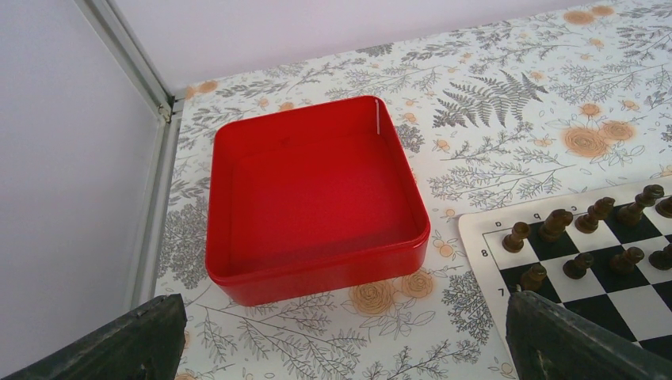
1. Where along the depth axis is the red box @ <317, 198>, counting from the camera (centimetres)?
36.2 centimetres.
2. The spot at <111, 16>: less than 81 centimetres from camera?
Yep.
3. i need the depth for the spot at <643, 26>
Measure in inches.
18.9 inches.
